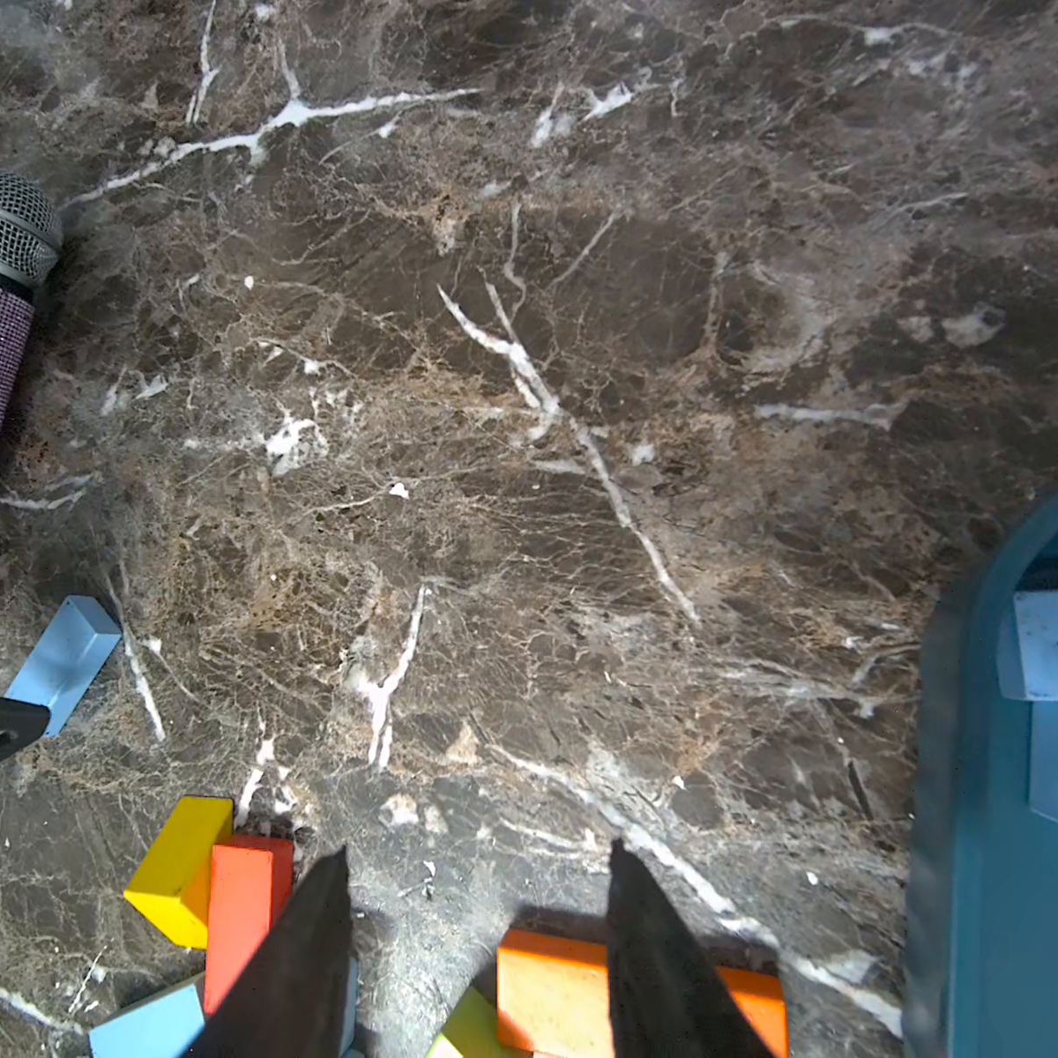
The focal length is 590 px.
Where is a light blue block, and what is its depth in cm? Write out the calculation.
Pixel: (81, 637)
Opposite edges: (35, 645), (91, 682)
Span in pixels = sqrt((91 - 35)^2 + (682 - 645)^2) = 67 px
Physical span: about 3.3 cm
Depth = focal length * physical span / span in pixels = 590 * 3.3 / 67 = 29.1 cm
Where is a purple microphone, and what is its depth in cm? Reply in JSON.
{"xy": [4, 226], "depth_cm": 30.3}
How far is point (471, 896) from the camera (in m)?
0.222
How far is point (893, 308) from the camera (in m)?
0.203
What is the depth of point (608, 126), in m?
0.246
